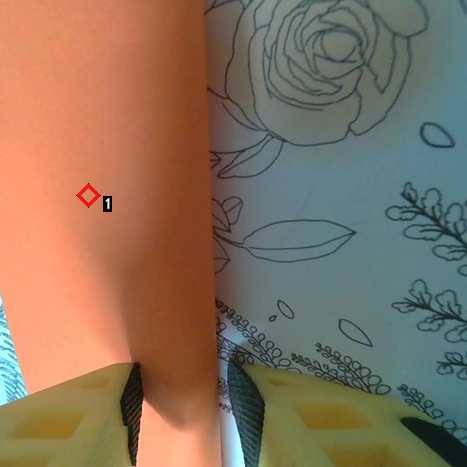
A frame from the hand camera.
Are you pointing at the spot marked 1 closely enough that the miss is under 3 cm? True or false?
False
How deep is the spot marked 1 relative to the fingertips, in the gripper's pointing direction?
About 0.9 cm
